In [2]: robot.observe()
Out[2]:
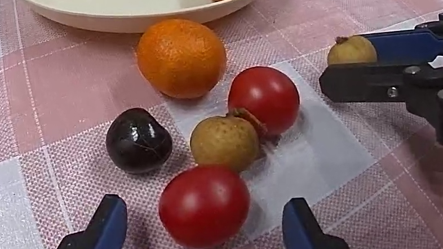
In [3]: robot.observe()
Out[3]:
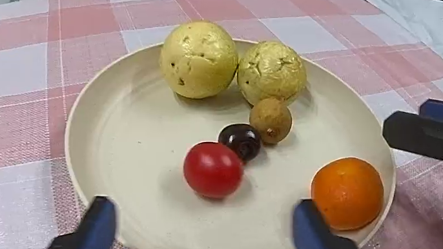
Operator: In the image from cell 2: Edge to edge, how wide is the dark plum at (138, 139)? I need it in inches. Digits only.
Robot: 1.0
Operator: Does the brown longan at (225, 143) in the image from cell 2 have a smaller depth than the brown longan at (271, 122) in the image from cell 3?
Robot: Yes.
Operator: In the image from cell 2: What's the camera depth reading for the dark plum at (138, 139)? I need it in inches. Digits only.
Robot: 5.0
